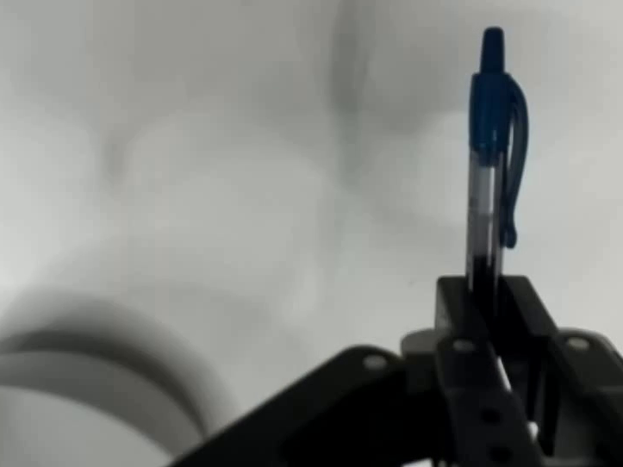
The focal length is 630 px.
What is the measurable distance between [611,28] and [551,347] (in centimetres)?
19.8

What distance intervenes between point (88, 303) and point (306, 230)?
122mm

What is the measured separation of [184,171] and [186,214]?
2.2 centimetres

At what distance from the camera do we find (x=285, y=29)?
27.6cm

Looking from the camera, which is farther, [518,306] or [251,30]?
[251,30]

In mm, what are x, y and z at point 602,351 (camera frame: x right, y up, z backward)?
(58, -24, -121)

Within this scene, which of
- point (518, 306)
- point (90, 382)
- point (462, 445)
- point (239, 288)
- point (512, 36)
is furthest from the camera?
point (239, 288)

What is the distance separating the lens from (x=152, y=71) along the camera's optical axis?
0.286 m

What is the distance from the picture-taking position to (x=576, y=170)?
0.959ft

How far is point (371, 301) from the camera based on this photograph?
1.074ft

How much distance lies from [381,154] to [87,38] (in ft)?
0.446

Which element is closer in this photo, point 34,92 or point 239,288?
point 34,92

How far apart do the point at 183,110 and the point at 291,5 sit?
0.068m

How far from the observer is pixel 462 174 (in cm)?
29.7

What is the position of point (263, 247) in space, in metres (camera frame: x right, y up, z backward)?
(-0.024, -0.007, -0.319)

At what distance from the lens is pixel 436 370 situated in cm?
11.8

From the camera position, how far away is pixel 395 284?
32.3 cm

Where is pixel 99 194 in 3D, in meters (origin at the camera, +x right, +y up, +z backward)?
(-0.100, 0.018, -0.311)

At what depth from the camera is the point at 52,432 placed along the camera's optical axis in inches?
14.37

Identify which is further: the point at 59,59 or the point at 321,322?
the point at 321,322

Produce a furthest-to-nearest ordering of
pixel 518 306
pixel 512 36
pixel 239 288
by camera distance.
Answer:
pixel 239 288, pixel 512 36, pixel 518 306

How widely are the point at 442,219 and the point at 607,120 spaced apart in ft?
0.289

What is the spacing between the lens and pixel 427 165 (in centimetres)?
29.6
